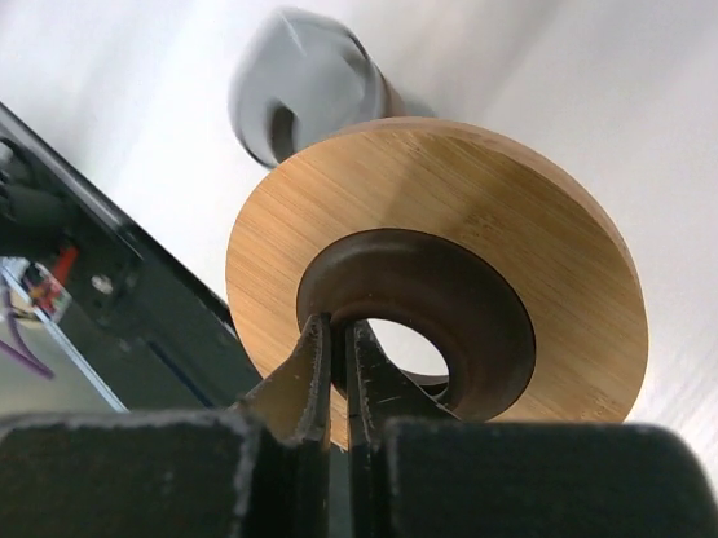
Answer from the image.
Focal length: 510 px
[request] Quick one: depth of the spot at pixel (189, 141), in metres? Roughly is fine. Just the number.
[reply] 0.42
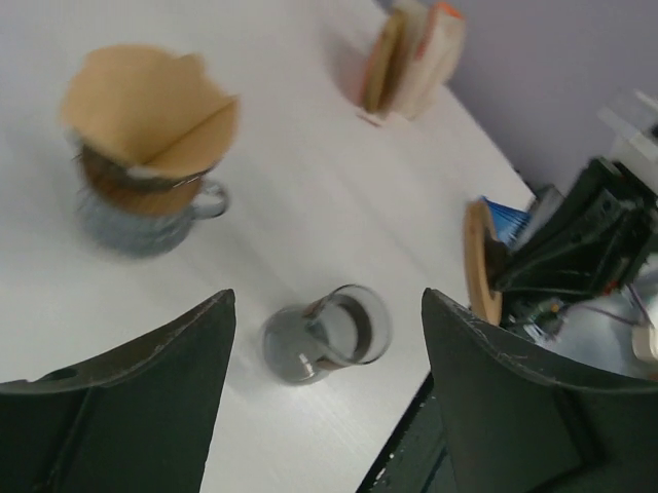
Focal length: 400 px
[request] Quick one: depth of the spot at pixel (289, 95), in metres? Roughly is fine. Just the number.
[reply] 0.59
